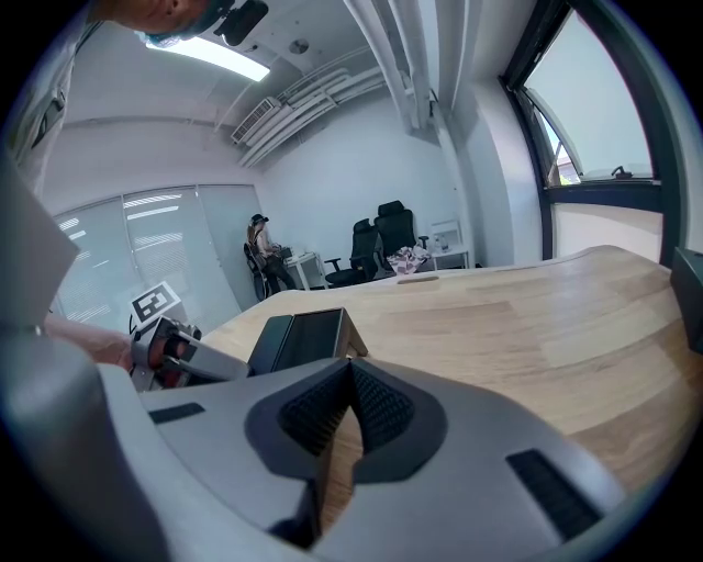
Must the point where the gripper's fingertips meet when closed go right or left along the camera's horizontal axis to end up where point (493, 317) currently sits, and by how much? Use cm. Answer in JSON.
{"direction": "right", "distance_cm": 23.5}

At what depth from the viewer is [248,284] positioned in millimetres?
2523

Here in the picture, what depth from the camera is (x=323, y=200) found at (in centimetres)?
246.5

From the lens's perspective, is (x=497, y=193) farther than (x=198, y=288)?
No

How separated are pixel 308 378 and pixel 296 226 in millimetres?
3044

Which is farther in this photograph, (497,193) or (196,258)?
(196,258)

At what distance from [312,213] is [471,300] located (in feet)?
8.923

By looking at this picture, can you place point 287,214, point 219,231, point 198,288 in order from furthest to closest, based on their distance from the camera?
point 287,214
point 219,231
point 198,288

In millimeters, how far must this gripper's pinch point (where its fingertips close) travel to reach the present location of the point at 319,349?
50

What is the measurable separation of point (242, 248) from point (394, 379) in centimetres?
307.4

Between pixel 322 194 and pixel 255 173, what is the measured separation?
1.613 metres

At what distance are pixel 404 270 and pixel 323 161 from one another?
2.057 meters

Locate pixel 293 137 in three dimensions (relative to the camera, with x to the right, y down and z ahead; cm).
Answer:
(-97.4, -242.3, 229.5)

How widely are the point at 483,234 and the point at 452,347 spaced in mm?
2002

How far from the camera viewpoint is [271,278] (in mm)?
2435

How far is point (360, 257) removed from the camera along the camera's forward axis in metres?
1.823

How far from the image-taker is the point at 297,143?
2.304 metres

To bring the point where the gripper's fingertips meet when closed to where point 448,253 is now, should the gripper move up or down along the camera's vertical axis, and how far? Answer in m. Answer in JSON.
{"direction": "up", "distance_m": 0.319}

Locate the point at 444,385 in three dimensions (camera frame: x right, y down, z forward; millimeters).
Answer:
(50, 58, 73)

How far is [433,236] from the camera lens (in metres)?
1.731

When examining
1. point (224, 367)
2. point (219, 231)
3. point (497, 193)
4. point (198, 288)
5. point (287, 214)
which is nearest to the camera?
point (224, 367)

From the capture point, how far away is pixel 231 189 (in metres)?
2.299

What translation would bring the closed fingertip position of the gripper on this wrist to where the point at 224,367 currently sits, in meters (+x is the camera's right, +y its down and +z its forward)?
(-0.124, 0.041, 0.030)

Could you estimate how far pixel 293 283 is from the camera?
266.7cm

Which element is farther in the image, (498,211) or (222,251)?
(222,251)

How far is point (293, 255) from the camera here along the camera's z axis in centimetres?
274.6

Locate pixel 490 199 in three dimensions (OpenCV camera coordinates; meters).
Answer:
(1.233, -0.691, 1.127)
